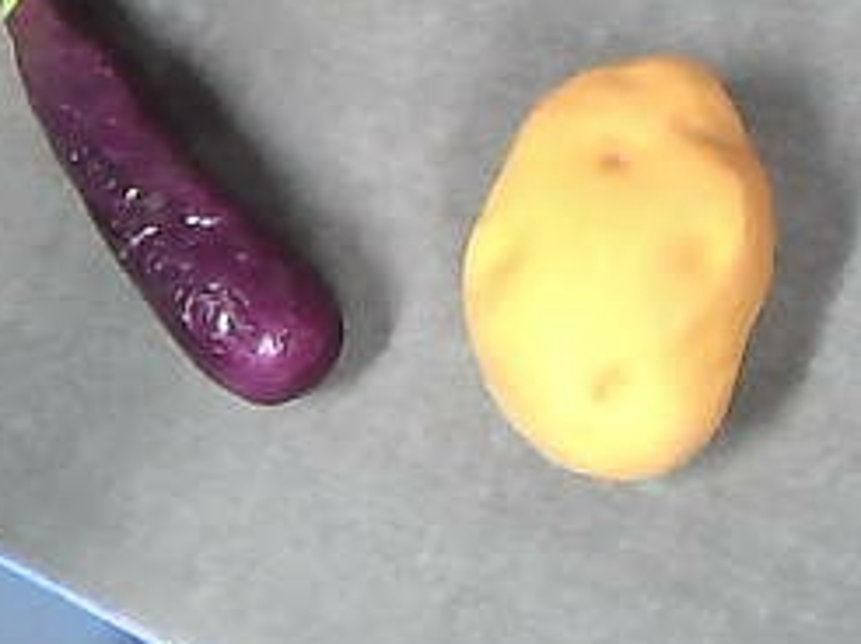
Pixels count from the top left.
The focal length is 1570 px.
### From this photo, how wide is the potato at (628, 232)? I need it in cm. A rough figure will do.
6 cm.

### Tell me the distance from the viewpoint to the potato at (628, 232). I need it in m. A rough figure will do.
0.32 m.

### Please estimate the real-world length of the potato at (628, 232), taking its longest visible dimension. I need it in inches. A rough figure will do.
4 in.

